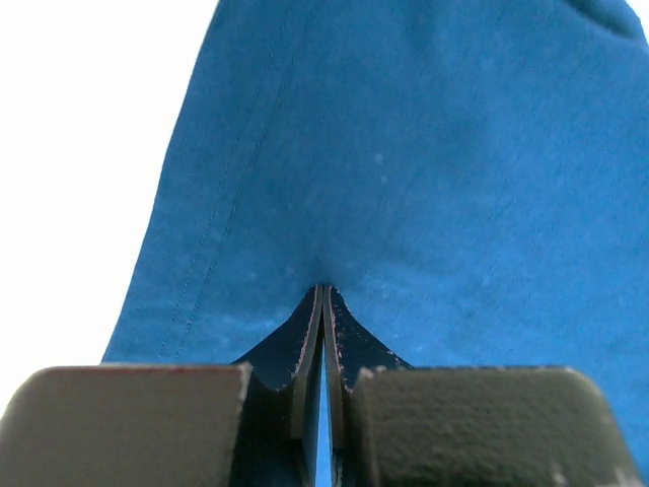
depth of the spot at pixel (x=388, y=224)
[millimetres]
Depth: 136 millimetres.
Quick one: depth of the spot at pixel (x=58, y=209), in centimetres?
Roughly 13.6 centimetres.
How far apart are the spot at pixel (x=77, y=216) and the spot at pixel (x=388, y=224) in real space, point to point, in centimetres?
10.8 centimetres or so.
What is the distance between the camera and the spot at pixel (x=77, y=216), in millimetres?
I'd estimate 138 millimetres.
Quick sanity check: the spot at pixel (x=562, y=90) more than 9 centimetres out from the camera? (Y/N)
Y
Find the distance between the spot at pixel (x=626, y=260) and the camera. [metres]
Roughly 0.146 metres from the viewpoint.
